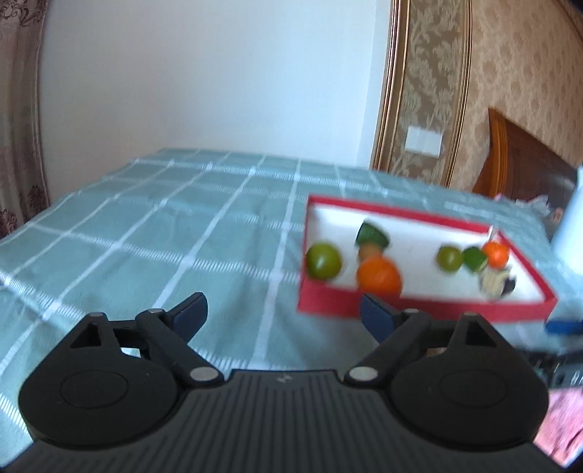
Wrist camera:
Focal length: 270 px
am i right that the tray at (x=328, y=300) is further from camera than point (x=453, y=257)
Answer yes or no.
No

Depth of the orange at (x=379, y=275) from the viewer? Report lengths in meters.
0.204m

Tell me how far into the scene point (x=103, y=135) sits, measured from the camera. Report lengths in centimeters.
74.7cm

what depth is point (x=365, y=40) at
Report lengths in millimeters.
751mm

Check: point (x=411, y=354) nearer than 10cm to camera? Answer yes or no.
Yes

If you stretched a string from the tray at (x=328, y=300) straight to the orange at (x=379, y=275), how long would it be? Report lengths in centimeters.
4.6cm

